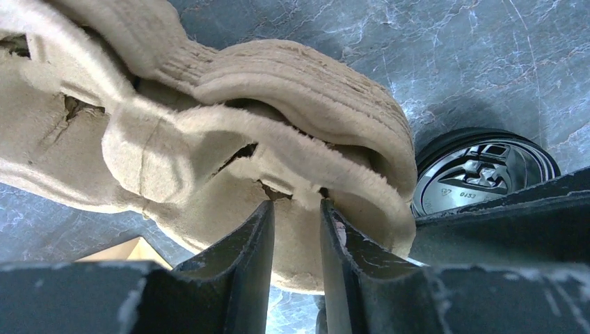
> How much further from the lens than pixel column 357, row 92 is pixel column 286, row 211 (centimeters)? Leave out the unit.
2.4
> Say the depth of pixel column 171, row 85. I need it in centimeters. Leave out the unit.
11.9
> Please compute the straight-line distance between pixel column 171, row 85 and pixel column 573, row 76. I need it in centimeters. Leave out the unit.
22.8
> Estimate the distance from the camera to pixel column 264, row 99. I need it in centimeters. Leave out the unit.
11.2
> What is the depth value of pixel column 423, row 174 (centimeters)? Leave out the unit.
19.6
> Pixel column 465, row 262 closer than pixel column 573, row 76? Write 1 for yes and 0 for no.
1
